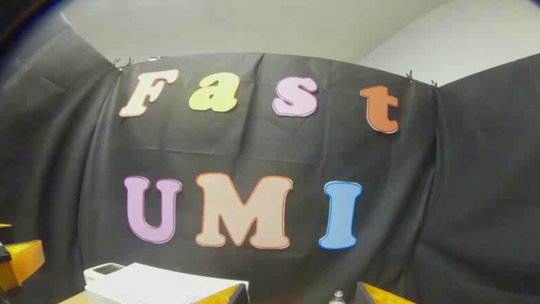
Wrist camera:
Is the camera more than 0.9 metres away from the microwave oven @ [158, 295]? No
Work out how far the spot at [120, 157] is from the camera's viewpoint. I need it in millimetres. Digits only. 856
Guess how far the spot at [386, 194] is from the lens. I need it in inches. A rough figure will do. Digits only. 33
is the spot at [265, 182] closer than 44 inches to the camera Yes
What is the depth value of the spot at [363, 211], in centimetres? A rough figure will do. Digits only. 82
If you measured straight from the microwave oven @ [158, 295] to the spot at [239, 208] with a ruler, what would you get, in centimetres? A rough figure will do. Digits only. 47
